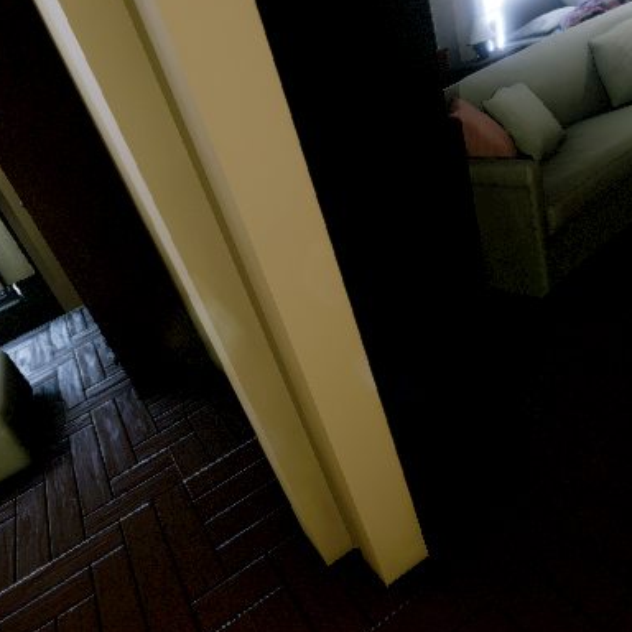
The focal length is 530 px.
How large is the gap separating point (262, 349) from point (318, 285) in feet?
0.88

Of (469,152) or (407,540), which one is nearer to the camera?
(407,540)

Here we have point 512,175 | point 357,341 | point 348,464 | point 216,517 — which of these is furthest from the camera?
point 512,175

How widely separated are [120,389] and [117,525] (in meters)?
1.10

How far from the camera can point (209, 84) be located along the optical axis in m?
0.86

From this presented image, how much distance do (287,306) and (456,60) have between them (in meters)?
5.41

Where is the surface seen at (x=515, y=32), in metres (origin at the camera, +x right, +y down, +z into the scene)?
(2.00, -2.84, 5.62)

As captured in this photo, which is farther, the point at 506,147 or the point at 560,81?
the point at 560,81

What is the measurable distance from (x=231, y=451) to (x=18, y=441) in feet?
3.58

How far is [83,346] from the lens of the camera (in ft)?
12.1

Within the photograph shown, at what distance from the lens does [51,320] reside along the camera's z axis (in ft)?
14.4

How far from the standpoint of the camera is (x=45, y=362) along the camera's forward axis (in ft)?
12.0

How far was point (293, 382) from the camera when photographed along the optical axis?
123 cm

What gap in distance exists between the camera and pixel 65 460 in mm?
2513

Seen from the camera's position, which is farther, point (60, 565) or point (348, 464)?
point (60, 565)

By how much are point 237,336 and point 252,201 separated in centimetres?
37

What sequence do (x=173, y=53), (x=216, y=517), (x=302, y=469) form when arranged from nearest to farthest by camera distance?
1. (x=173, y=53)
2. (x=302, y=469)
3. (x=216, y=517)

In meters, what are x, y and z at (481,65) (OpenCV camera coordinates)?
(1.50, -2.29, 5.09)

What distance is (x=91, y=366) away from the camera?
11.0ft

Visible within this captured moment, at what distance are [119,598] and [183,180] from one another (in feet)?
4.73

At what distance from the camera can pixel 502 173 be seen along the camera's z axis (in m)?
2.15

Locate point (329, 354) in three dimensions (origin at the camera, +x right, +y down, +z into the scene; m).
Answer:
(0.03, 0.09, 1.12)

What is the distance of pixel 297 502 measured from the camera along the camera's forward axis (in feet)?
4.77
